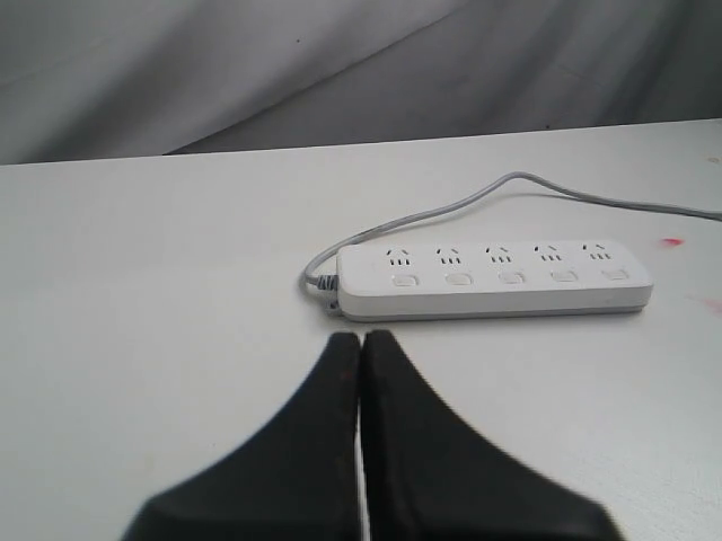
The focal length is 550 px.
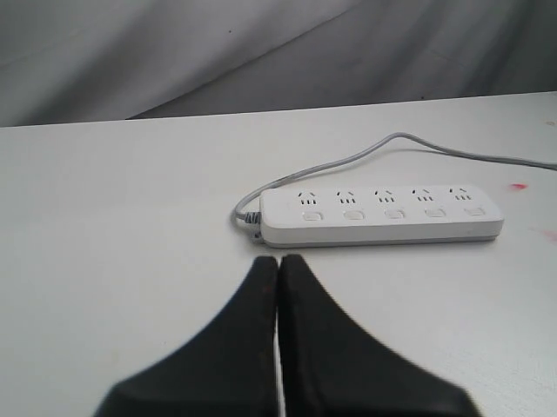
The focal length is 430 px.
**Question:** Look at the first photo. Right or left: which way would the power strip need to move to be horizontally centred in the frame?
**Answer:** left

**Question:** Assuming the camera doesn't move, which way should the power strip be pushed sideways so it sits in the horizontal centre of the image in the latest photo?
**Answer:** left

